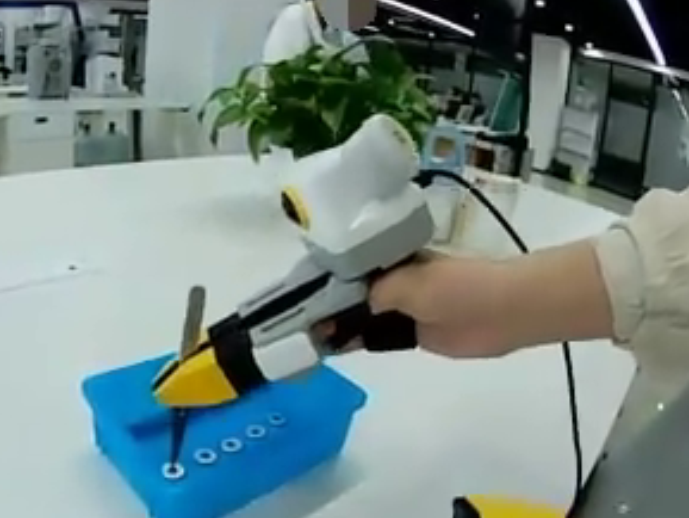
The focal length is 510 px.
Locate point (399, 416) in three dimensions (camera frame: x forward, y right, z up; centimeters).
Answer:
(41.7, 5.1, -13.3)

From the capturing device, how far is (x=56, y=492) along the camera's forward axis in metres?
0.259

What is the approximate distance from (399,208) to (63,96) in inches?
136.69

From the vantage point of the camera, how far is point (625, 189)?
537.0 cm

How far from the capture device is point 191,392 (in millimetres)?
259

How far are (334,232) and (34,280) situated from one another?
0.445 m

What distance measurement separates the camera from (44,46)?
2.701 metres

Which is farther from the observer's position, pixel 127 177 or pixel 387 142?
pixel 127 177

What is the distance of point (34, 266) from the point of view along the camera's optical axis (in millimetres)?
550

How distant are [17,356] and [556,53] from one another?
20.954 ft

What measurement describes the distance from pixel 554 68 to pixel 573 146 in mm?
964

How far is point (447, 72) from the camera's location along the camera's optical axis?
5.236 metres

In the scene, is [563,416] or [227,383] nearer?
[227,383]

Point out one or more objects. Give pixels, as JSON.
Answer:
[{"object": "container", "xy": [234, 445]}]

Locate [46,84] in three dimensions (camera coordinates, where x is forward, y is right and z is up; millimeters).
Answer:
(2797, -1944, 1202)

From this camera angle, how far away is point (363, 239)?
0.838 feet

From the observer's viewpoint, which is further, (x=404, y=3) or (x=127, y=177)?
(x=404, y=3)

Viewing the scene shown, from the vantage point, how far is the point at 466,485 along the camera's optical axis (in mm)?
347
